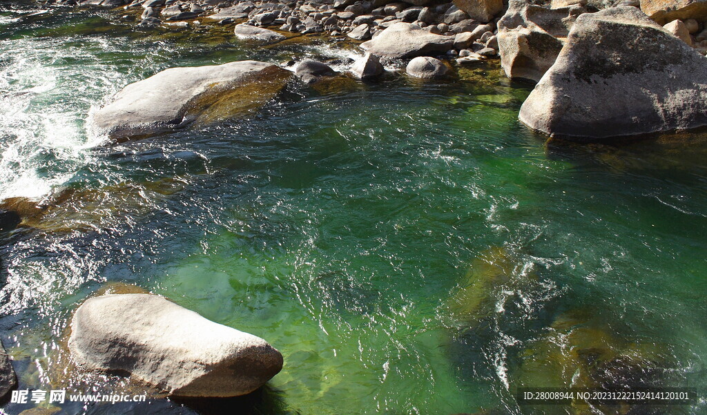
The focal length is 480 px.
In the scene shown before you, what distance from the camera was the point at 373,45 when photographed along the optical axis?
46.8 feet

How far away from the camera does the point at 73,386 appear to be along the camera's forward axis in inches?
171

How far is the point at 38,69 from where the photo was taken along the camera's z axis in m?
12.9

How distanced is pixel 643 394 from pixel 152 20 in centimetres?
2071

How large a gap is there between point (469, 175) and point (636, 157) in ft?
9.52

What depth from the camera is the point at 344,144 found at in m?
8.68

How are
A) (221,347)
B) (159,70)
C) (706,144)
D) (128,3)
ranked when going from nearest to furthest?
(221,347)
(706,144)
(159,70)
(128,3)

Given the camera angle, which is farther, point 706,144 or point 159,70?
point 159,70

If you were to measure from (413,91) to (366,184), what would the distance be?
179 inches

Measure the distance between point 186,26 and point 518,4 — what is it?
12.2 m

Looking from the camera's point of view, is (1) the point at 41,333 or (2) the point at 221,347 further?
(1) the point at 41,333

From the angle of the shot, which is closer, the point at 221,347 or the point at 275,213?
the point at 221,347

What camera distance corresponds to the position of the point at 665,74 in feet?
28.8

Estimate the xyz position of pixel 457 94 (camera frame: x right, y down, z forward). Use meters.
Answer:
(2.34, -2.53, 10.88)

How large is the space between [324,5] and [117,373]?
17.3 meters

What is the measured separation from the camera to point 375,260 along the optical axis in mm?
5895

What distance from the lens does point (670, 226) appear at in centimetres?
629

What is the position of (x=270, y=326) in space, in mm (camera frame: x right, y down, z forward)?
(-882, 1266, 5121)

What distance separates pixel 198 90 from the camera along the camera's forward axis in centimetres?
1019

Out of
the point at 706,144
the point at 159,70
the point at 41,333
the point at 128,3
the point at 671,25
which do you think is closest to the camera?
the point at 41,333

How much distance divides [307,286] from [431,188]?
2.70 m

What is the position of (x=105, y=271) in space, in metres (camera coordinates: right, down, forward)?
(-2.99, 0.77, 5.84)

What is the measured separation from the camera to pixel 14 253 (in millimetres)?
6148
